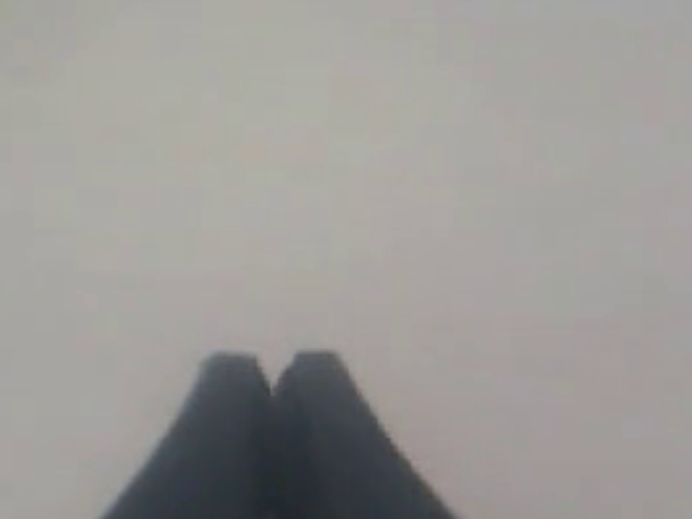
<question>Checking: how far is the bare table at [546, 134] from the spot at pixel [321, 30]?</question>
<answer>114 mm</answer>
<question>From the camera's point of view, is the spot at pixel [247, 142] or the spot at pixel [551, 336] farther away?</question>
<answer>The spot at pixel [247, 142]</answer>
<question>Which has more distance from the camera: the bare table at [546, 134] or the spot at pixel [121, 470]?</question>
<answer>The bare table at [546, 134]</answer>
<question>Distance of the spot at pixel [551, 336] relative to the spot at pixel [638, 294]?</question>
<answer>35 mm</answer>
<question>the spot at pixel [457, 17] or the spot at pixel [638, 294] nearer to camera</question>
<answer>The spot at pixel [638, 294]</answer>
